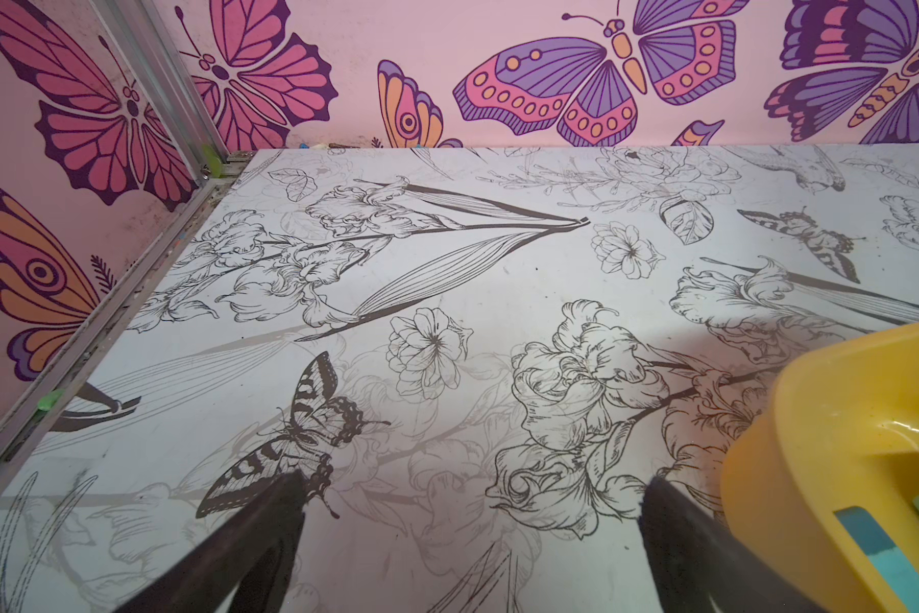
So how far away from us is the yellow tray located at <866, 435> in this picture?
7.1 inches

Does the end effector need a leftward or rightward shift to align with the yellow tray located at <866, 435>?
right

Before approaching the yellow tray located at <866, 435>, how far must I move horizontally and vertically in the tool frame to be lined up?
right: 8.0 inches, down: 2.1 inches

